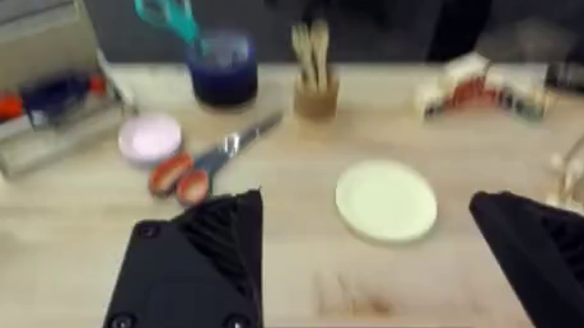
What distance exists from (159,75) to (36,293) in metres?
0.366

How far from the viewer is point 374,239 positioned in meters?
0.514

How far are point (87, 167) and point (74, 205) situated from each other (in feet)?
0.197

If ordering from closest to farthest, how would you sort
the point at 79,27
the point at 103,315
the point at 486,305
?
1. the point at 103,315
2. the point at 486,305
3. the point at 79,27

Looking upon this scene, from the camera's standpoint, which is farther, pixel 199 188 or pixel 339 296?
pixel 199 188

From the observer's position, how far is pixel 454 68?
63.8 cm

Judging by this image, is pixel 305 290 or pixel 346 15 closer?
pixel 305 290

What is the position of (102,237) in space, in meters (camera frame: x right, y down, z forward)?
(-0.210, 0.081, 0.499)

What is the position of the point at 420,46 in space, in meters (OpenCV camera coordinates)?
(0.620, -0.571, 2.299)

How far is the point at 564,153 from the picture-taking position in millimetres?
619

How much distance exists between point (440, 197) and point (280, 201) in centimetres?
19.0

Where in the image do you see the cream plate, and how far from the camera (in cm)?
(387, 202), 54.9 cm

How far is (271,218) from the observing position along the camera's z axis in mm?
527

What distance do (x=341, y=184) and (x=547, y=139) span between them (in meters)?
0.293

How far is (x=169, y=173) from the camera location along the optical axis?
556 millimetres

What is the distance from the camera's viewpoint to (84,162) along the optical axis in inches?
22.51

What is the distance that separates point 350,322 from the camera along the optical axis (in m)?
0.451

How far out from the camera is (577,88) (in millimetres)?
698
